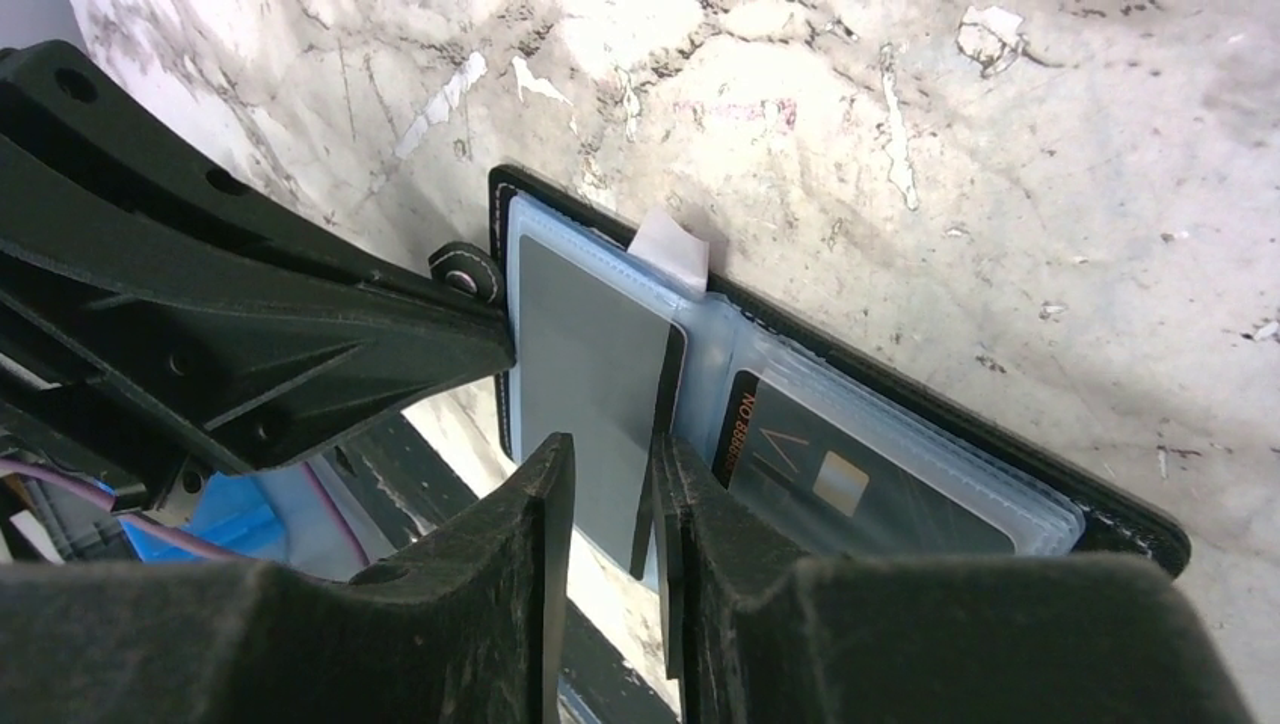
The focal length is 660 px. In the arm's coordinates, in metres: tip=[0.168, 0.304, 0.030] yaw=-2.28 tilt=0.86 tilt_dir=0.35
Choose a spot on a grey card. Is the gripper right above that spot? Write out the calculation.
Grey card: pixel (581, 355)
Spot straight below the gripper: (638, 433)
Error right in the picture ~ -0.020 m
Error up in the picture ~ 0.014 m
Picture right, in the arm's axes = (cos(yaw), sin(yaw)) = (cos(-2.28), sin(-2.28)) = (-0.651, -0.759)
Picture up, in the arm's axes = (-sin(yaw), cos(yaw)) = (0.759, -0.651)
Move = error right * picture right + error up * picture up = -0.020 * (-0.651, -0.759) + 0.014 * (0.759, -0.651) = (0.024, 0.006) m
New position = tip + move = (0.168, 0.304) + (0.024, 0.006) = (0.192, 0.310) m
Length of the move = sqrt(0.024**2 + 0.006**2) = 0.025 m
Lined up (within 0.02 m)? 0.025 >= 0.02, so no
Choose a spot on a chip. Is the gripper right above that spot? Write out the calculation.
Chip: pixel (859, 483)
Spot straight below the gripper: (638, 433)
Error right in the picture ~ 0.054 m
Error up in the picture ~ 0.015 m, ignoring height (the point only appears below the landing spot because of the viewpoint)
Picture right, in the arm's axes = (cos(yaw), sin(yaw)) = (cos(-2.28), sin(-2.28)) = (-0.651, -0.759)
Picture up, in the arm's axes = (-sin(yaw), cos(yaw)) = (0.759, -0.651)
Move = error right * picture right + error up * picture up = 0.054 * (-0.651, -0.759) + 0.015 * (0.759, -0.651) = (-0.024, -0.051) m
New position = tip + move = (0.168, 0.304) + (-0.024, -0.051) = (0.144, 0.253) m
Length of the move = sqrt((-0.024)**2 + (-0.051)**2) = 0.056 m
Lined up (within 0.02 m)? 0.056 >= 0.02, so no
